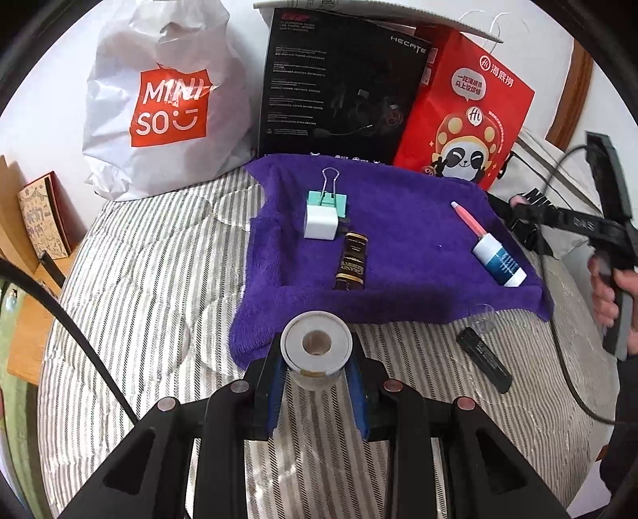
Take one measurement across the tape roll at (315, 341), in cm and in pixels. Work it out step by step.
Real span ~ 2.8 cm
Edges: (282, 333), (344, 364)
Apparent span = sqrt((344 - 282)**2 + (364 - 333)**2) = 69 px
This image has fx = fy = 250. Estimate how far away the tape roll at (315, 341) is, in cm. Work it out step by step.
Depth = focal length * real span / apparent span = 250 * 2.8 / 69 = 10.1 cm
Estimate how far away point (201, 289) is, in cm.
19.0
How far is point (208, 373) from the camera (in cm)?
15.0
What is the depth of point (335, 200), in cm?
25.3
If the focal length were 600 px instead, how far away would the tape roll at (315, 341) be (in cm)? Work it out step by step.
Depth = focal length * real span / apparent span = 600 * 2.8 / 69 = 24.3 cm
